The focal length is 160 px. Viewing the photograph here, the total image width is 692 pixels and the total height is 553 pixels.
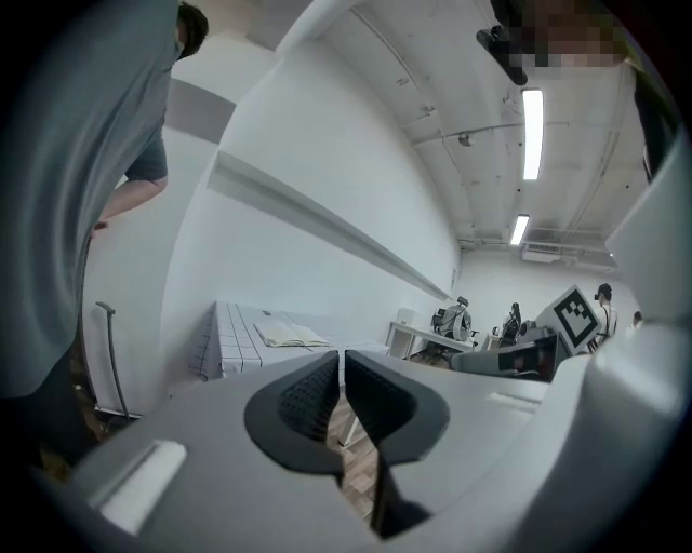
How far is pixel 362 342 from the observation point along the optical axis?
2.344 ft

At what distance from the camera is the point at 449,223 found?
2892 mm

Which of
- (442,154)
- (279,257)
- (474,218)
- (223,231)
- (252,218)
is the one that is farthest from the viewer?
(474,218)

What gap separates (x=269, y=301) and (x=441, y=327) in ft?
6.039

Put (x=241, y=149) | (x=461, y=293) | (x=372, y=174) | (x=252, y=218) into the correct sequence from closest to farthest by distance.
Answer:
(x=241, y=149) < (x=252, y=218) < (x=372, y=174) < (x=461, y=293)

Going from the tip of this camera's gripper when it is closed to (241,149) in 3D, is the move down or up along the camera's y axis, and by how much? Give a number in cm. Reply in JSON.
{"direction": "up", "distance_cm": 60.8}

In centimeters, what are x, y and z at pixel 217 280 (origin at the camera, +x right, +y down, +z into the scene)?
(-62.3, 3.3, 69.2)

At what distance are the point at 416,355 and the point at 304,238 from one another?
3156 millimetres

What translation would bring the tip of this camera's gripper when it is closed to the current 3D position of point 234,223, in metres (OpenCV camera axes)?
(-0.556, -0.308, 0.599)

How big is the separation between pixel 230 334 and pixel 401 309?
1.956m

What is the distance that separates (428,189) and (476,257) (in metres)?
3.080

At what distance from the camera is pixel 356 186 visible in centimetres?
107.4

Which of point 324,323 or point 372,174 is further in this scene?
point 372,174

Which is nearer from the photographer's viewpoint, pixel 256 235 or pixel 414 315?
pixel 256 235

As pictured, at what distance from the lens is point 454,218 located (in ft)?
9.448

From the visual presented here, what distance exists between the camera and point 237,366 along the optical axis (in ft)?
0.998

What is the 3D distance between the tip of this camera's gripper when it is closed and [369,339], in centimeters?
76.0

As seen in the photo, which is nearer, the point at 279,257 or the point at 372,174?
the point at 279,257

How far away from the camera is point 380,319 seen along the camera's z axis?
1.687m

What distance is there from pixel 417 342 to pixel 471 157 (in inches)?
124.68

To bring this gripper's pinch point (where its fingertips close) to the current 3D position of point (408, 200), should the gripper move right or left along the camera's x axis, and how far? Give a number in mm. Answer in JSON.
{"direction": "right", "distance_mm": 697}

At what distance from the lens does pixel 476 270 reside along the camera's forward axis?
3.703 meters

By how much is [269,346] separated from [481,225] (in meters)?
4.185

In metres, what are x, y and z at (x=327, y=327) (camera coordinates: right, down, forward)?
(-0.085, 0.282, 0.818)

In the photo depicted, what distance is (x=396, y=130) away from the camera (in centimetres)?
138.6

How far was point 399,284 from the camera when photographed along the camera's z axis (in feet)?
6.115

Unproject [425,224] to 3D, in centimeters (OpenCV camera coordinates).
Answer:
(109.4, -66.4, 198.9)
